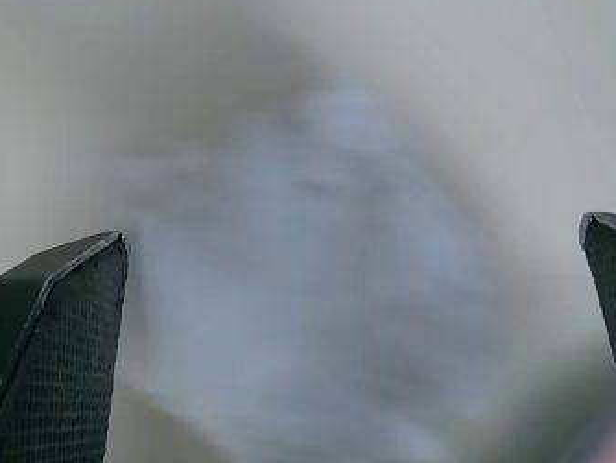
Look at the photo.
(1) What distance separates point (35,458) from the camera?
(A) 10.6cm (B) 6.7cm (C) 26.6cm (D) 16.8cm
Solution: (B)
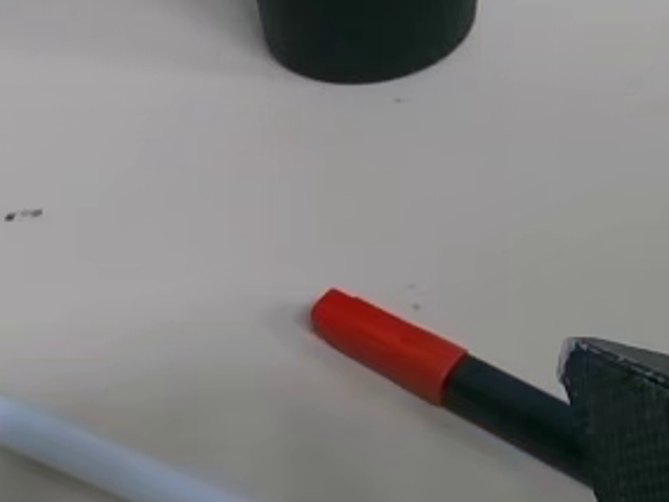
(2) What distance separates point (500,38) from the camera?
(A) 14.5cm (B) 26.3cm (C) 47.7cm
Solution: (B)
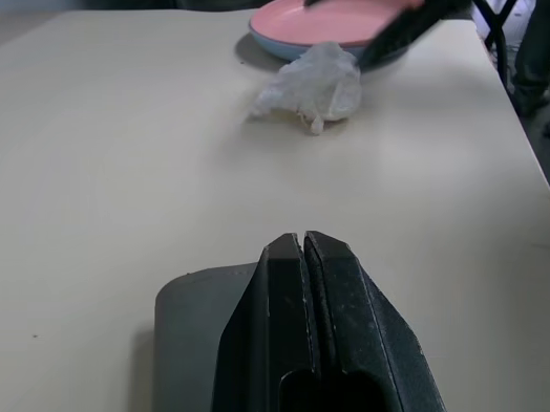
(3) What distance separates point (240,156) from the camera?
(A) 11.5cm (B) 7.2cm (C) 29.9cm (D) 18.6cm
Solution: (C)
